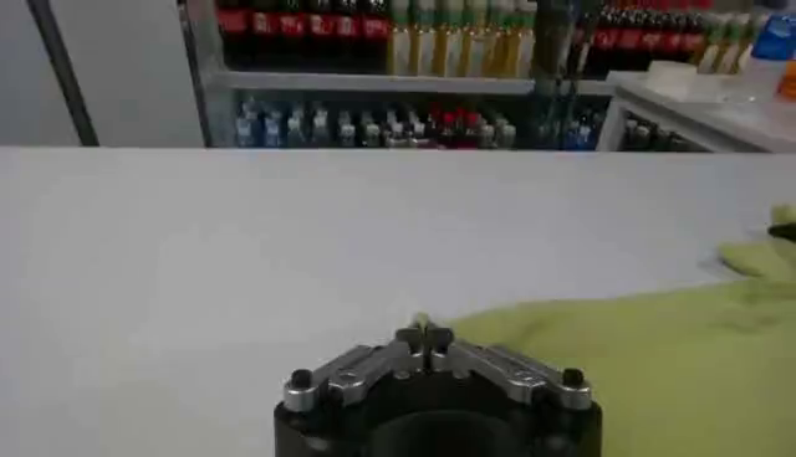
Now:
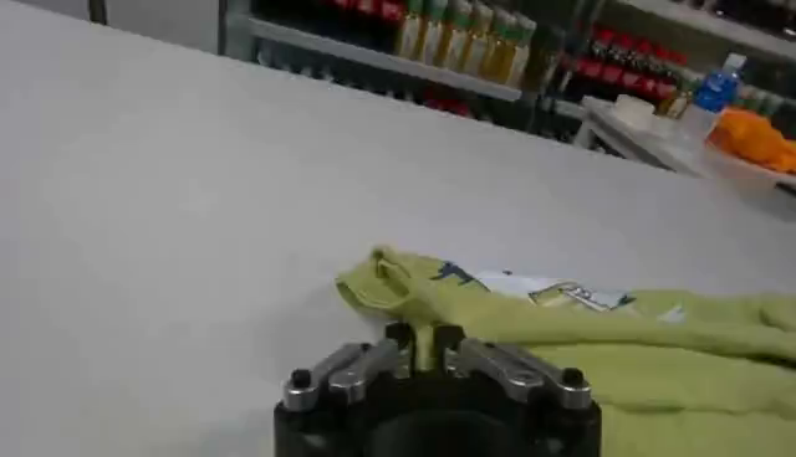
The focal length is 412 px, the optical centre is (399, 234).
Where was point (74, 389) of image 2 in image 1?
out of view
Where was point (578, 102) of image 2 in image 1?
[603, 80]
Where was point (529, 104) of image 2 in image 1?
[546, 94]
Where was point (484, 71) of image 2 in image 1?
[488, 69]
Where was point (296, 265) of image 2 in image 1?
out of view
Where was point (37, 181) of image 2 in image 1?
out of view
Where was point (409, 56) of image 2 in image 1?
[404, 71]
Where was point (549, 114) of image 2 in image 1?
[570, 99]
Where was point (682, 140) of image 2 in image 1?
[746, 103]
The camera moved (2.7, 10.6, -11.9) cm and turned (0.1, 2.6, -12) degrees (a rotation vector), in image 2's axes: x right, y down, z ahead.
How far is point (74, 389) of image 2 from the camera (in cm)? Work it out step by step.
Same point in image 1: out of view, so can't triangulate
Estimated depth ≈ 16.4 cm
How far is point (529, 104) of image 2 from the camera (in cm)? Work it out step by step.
Same point in image 1: (546, 94)
Lens distortion: small
With the camera's turn undone = (546, 94) rotated by (-0.1, -2.6, 12) degrees = (550, 128)
Disparity in y = 128 − 104 = 24 px
Pixels from centre = 128 − 234 = -106 px
Depth = (focal length × move down − pixels from centre × move ahead) ÷ disparity = (412 × 10.6 − (-106) × (-11.9)) ÷ 24 = (4367.2 − 1261.4) ÷ 24 = 3105.8 ÷ 24 = 129.4 cm
